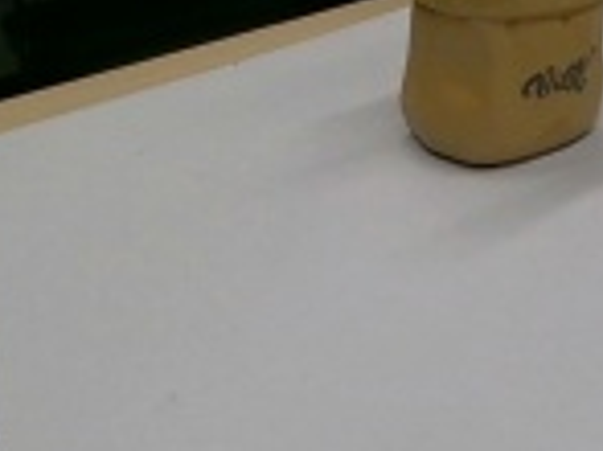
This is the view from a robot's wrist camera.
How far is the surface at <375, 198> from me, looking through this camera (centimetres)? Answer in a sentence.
The surface at <375, 198> sits 34.4 cm from the camera.
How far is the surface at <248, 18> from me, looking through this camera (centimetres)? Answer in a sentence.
The surface at <248, 18> sits 135.0 cm from the camera.
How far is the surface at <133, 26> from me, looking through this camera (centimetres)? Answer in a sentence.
The surface at <133, 26> sits 135.6 cm from the camera.
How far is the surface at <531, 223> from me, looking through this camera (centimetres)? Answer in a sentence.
The surface at <531, 223> sits 31.6 cm from the camera.
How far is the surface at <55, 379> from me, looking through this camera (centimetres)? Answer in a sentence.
The surface at <55, 379> sits 26.5 cm from the camera.
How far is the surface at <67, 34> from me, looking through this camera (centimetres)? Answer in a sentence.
The surface at <67, 34> sits 133.8 cm from the camera.
